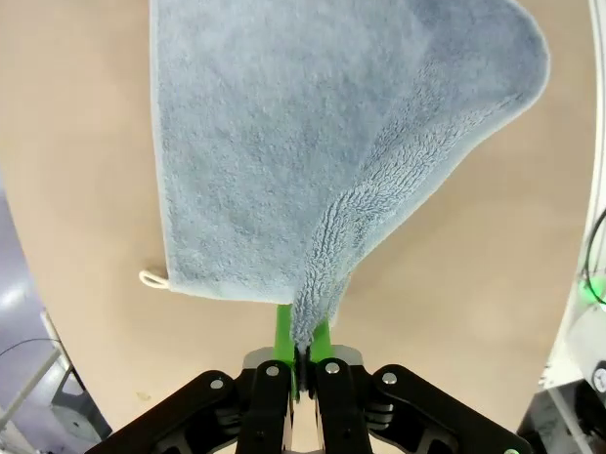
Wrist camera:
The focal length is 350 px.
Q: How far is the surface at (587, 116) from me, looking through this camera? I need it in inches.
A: 8.9 in
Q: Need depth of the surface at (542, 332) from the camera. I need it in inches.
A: 12.1 in
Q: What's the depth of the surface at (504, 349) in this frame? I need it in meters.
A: 0.317 m
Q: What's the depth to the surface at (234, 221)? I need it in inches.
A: 11.2 in
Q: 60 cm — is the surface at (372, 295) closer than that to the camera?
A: yes
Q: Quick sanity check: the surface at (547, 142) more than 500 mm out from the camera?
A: no
